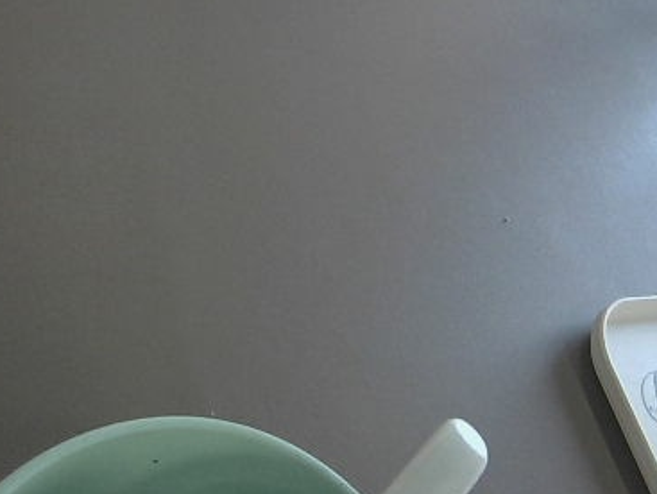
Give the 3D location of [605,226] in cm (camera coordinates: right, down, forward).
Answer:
(15.0, -1.1, 46.1)

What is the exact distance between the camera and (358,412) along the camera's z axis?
1.005ft

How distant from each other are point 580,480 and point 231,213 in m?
0.183

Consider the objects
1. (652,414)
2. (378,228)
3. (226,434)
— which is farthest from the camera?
(652,414)

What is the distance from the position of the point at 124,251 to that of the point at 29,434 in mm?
76

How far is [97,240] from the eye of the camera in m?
0.286

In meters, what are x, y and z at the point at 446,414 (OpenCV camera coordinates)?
(0.047, 0.066, 0.329)

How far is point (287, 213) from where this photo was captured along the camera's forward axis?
34.1cm

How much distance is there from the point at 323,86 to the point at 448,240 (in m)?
0.093

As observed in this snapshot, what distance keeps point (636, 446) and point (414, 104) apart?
0.193 m

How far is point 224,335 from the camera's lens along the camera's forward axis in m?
0.293

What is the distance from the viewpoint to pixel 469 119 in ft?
1.465

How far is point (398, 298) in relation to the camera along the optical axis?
34.9 centimetres

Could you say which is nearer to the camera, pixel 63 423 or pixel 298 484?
pixel 298 484

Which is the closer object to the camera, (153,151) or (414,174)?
(153,151)

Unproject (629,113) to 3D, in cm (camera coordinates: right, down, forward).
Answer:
(19.0, -8.4, 54.3)

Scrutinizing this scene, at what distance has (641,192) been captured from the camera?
0.500 meters

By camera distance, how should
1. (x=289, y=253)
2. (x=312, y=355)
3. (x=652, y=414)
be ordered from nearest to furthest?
(x=312, y=355)
(x=289, y=253)
(x=652, y=414)

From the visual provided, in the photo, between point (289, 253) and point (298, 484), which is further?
point (289, 253)

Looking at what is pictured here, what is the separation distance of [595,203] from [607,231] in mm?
19

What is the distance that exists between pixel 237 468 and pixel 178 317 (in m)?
0.083

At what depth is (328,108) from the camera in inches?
15.38

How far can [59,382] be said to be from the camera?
0.827 ft
